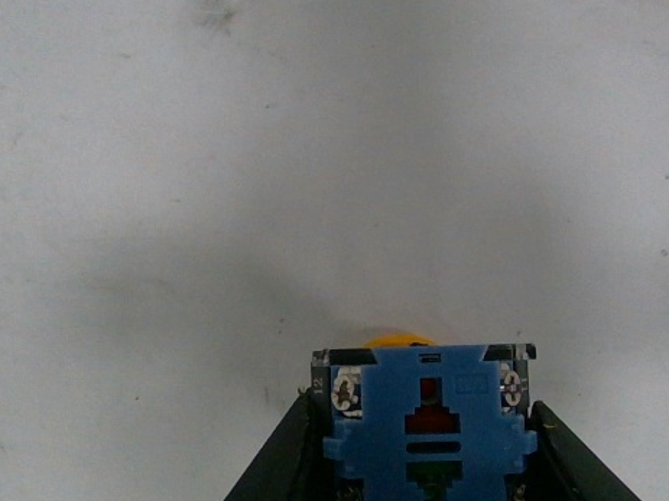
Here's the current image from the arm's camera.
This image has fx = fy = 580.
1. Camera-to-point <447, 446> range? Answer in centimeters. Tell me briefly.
Point <447, 446> lies at roughly 8.4 centimetres from the camera.
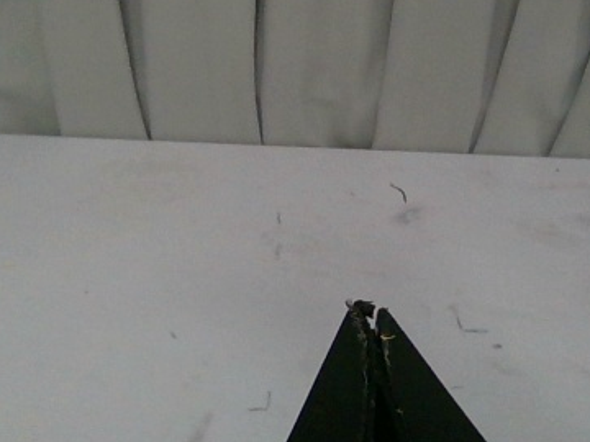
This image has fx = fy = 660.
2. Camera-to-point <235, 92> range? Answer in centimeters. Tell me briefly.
Point <235, 92> lies at roughly 66.3 centimetres from the camera.
